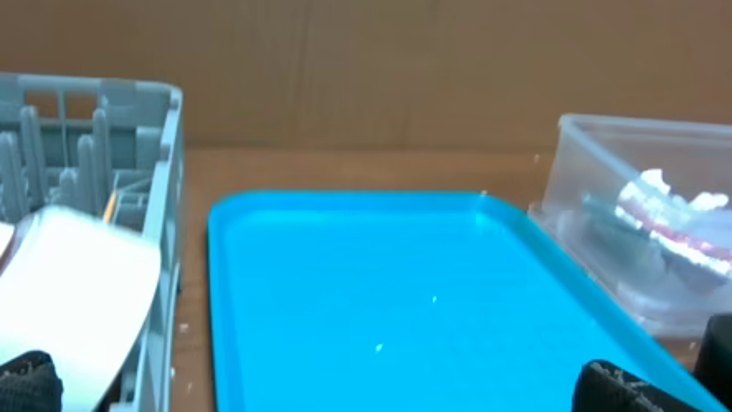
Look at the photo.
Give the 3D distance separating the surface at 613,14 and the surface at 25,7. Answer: 0.667 meters.
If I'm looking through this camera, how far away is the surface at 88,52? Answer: 0.516 meters.
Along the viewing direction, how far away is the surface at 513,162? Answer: 0.702 meters.
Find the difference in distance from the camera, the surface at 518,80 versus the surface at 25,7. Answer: 0.214 meters.
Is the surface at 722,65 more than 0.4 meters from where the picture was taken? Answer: Yes.
